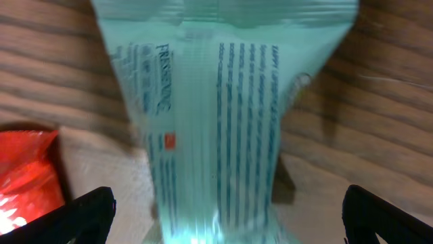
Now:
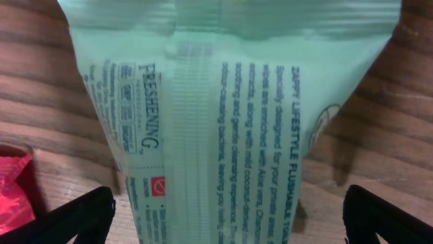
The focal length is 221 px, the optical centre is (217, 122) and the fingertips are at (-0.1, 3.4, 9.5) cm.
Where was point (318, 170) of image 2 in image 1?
[304, 145]
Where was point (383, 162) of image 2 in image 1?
[360, 138]
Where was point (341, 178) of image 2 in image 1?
[325, 153]
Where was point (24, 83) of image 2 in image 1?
[55, 67]
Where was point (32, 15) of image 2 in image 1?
[66, 10]
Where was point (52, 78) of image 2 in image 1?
[80, 63]
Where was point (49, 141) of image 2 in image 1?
[73, 119]
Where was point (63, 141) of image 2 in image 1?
[85, 118]
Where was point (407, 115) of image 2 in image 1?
[377, 95]
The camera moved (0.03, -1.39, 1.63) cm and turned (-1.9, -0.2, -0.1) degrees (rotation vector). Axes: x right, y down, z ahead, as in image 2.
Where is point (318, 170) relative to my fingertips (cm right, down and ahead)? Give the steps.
Match in image 1: (304, 145)
Lens distortion: small
With the camera's turn undone = (304, 145) rotated by (1.9, 0.2, 0.1) degrees = (305, 138)
Disparity in y = 138 - 170 = -32 px
Pixels from centre = 138 - 122 = 16 px
Depth = (focal length * move down - pixels from centre * move ahead) / disparity = (221 * (-1.39) - 16 * 1.63) / (-32) = (-307.19 - 26.08) / (-32) = -333.27 / (-32) = 10.4 cm
Right of the camera = (x - centre x) * depth / focal length = (318 - 217) * 10.4 / 221 = 4.8 cm
Down from the camera = (y - centre y) * depth / focal length = (170 - 122) * 10.4 / 221 = 2.3 cm
Offset = (right, down, depth) - fingertips = (4.8, 2.3, 10.4) - (-0.1, 3.4, 9.5) = (4.9, -1.1, 0.9) cm
Would the fingertips close on that exact spot? maybe
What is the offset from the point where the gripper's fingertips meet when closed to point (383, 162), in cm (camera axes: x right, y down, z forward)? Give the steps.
Match in image 1: (360, 138)
Lens distortion: small
With the camera's turn undone = (360, 138) rotated by (1.9, 0.2, 0.1) degrees = (361, 131)
Disparity in y = 131 - 162 = -31 px
Pixels from centre = 131 - 122 = 9 px
Depth = (focal length * move down - pixels from centre * move ahead) / disparity = (221 * (-1.39) - 9 * 1.63) / (-31) = (-307.19 - 14.67) / (-31) = -321.86 / (-31) = 10.4 cm
Right of the camera = (x - centre x) * depth / focal length = (383 - 217) * 10.4 / 221 = 7.8 cm
Down from the camera = (y - centre y) * depth / focal length = (162 - 122) * 10.4 / 221 = 1.9 cm
Offset = (right, down, depth) - fingertips = (7.8, 1.9, 10.4) - (-0.1, 3.4, 9.5) = (7.9, -1.5, 0.9) cm
Would the fingertips close on that exact spot? no
